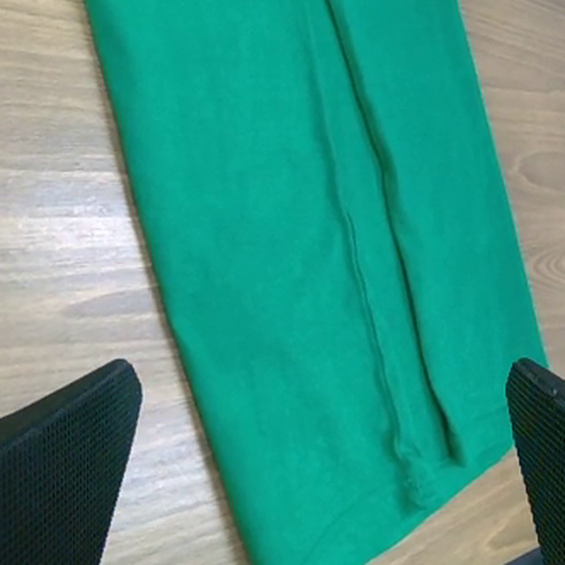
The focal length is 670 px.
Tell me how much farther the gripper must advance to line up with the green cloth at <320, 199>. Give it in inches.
6.5 in
